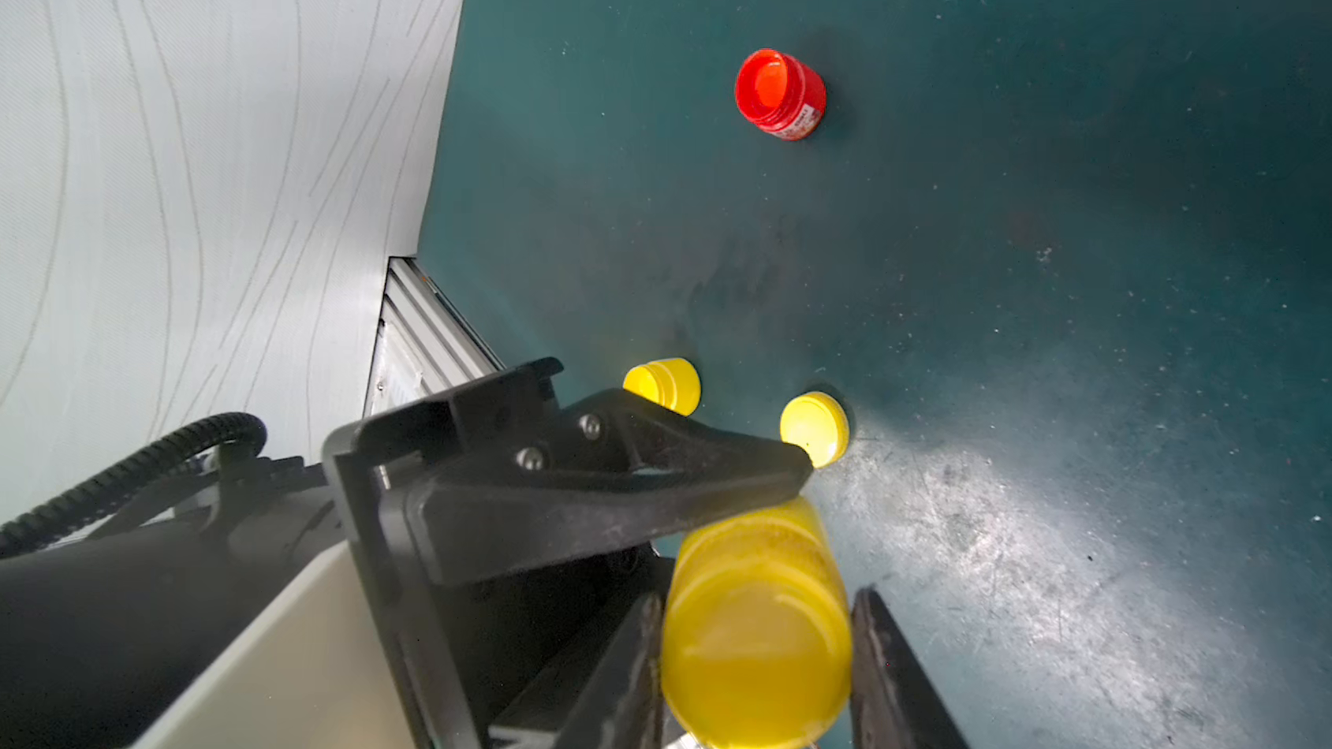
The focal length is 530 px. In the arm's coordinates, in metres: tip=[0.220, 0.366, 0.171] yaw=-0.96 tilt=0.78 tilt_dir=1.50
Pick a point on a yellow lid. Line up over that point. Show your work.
Yellow lid: at (812, 426)
Where the gripper would land: (747, 625)
Gap right in the picture ≈ -0.075 m (measured parallel to the ground, though from here the point appears right of the landing spot)
Gap up in the picture ≈ 0.003 m
Picture right, in the arm's axes = (cos(yaw), sin(yaw)) = (cos(-0.96), sin(-0.96)) = (0.574, -0.819)
Picture up, in the arm's axes = (-sin(yaw), cos(yaw)) = (0.819, 0.574)
Move = gap right × picture right + gap up × picture up = -0.075 × (0.574, -0.819) + 0.003 × (0.819, 0.574) = (-0.041, 0.063) m
Target = tip + move = (0.220, 0.366) + (-0.041, 0.063) = (0.179, 0.429) m
Distance to move = √((-0.041)² + 0.063²) = 0.075 m
Lined up already (within 0.02 m)? 0.075 ≥ 0.02, so no
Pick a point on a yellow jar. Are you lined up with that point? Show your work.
Yellow jar: at (755, 620)
Where the gripper would land: (747, 625)
Gap right in the picture ≈ 0.007 m
Gap up in the picture ≈ 0.006 m
Picture right, in the arm's axes = (cos(yaw), sin(yaw)) = (cos(-0.96), sin(-0.96)) = (0.574, -0.819)
Picture up, in the arm's axes = (-sin(yaw), cos(yaw)) = (0.819, 0.574)
Move = gap right × picture right + gap up × picture up = 0.007 × (0.574, -0.819) + 0.006 × (0.819, 0.574) = (0.009, -0.002) m
Target = tip + move = (0.220, 0.366) + (0.009, -0.002) = (0.229, 0.364) m
Distance to move = √(0.009² + (-0.002)²) = 0.009 m
Lined up (within 0.02 m)? 0.009 < 0.02, so yes
